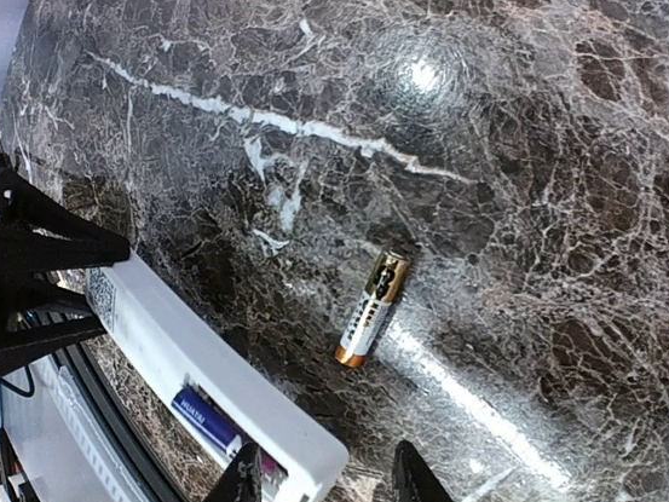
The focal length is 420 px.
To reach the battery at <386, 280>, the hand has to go right.
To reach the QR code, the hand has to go left.
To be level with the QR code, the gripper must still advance 82 mm.
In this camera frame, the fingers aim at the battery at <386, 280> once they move up.
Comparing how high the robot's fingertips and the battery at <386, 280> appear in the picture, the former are lower.
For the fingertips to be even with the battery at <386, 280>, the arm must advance 50 mm.
